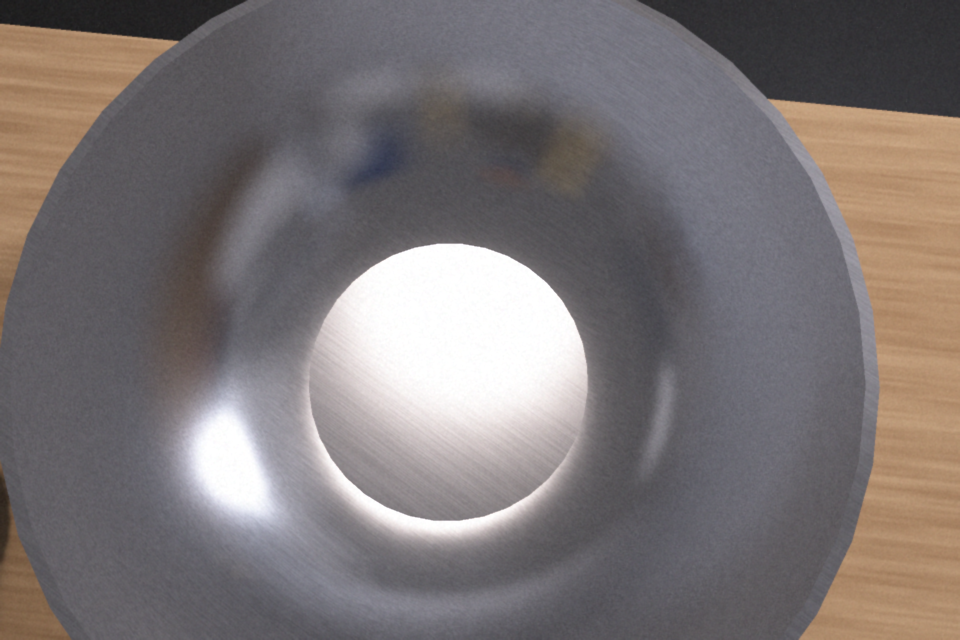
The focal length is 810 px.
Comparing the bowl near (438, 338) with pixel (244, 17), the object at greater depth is the bowl near (438, 338).
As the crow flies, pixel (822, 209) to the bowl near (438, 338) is 4.2 inches.
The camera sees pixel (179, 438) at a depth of 8.2 inches.
